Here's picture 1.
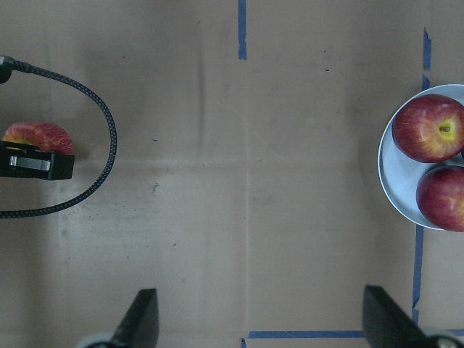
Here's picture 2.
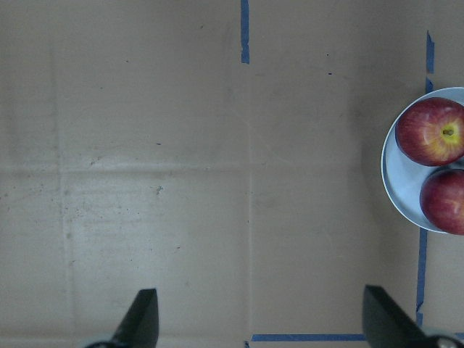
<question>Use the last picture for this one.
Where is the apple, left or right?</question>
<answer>Right.</answer>
